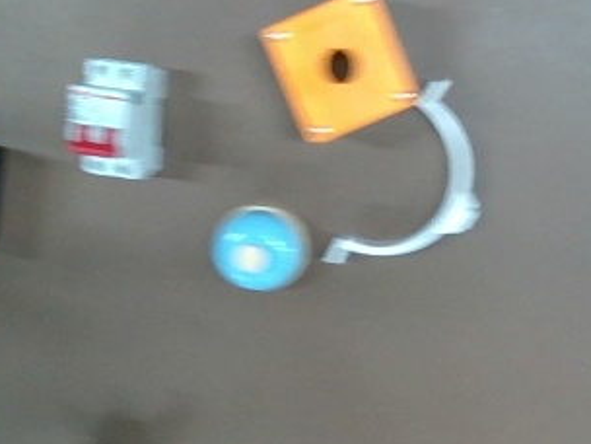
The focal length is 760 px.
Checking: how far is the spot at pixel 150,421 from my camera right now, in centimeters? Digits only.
63

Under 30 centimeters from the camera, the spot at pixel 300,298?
No.

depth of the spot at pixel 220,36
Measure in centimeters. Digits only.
56

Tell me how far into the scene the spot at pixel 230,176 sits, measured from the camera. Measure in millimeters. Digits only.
574

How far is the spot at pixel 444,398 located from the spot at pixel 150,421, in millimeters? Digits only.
238

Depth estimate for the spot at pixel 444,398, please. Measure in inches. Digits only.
23

